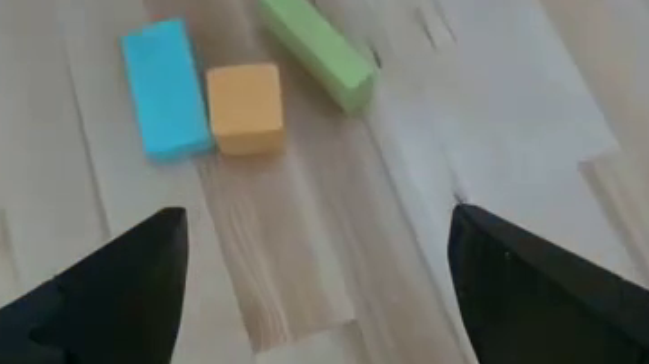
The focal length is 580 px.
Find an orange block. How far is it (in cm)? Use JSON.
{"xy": [247, 123], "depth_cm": 23.0}
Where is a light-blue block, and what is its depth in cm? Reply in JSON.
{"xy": [155, 49], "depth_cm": 25.9}
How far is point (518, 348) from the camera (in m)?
0.08
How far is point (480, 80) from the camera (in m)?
0.26
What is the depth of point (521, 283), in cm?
7.9
